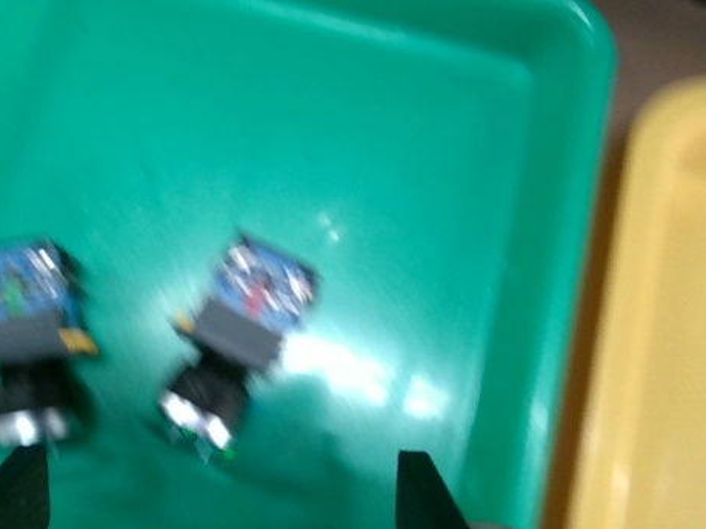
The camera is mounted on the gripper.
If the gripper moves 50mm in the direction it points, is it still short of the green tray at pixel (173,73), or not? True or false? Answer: True.
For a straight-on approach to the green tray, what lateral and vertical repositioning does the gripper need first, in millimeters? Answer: 28 left, then 123 up
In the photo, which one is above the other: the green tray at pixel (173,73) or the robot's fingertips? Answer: The green tray at pixel (173,73).
